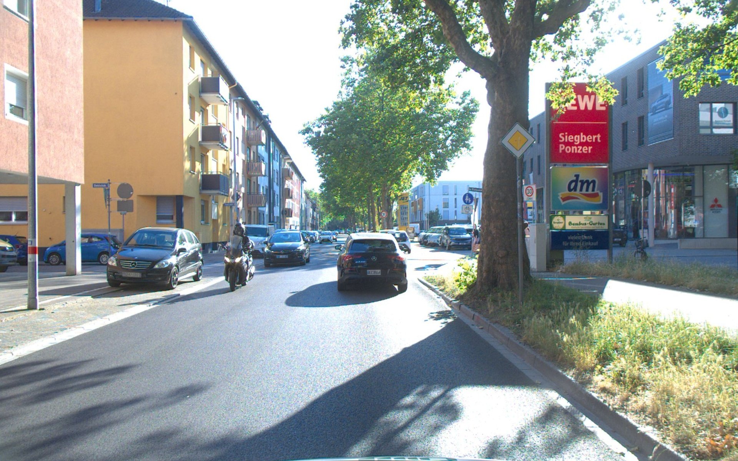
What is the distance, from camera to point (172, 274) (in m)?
17.0

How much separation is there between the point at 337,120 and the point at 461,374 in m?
48.3

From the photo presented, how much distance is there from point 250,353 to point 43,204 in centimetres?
3062

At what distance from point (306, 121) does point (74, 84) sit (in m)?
33.3

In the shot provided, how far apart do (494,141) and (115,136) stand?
27.2 meters

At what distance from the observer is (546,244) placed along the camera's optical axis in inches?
796

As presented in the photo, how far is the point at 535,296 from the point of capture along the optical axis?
10.9 m

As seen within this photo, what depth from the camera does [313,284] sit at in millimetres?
17805

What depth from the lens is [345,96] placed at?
54.7 m

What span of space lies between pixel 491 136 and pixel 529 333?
5224 millimetres

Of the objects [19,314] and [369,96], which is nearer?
[19,314]

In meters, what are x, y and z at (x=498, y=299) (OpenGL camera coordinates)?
(2.25, -1.27, -11.30)

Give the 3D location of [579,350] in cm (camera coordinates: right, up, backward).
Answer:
(214, -123, -649)

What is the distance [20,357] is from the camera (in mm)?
8111

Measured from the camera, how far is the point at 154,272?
16.5 metres

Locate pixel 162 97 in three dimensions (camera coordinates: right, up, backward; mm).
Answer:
(-11611, 6734, -33811)

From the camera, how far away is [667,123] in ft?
132

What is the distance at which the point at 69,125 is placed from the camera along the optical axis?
20.0 metres

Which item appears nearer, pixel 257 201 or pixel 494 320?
pixel 494 320

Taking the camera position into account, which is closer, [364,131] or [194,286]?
[194,286]

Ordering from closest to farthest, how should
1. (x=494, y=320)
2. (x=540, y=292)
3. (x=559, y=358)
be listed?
(x=559, y=358)
(x=494, y=320)
(x=540, y=292)

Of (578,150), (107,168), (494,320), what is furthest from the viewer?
(107,168)

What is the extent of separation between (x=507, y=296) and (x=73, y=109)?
16.0 m
